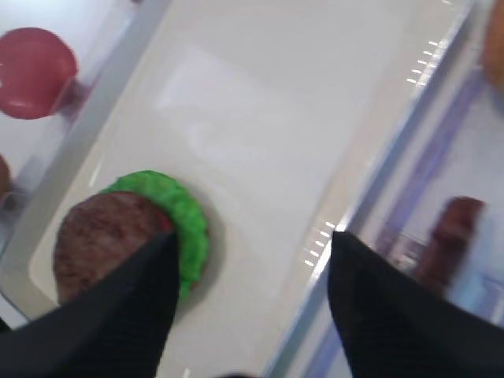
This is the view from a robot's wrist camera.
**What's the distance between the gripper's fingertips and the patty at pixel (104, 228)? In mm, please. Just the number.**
170

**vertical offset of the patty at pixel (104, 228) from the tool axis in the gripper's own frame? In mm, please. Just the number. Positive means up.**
-60

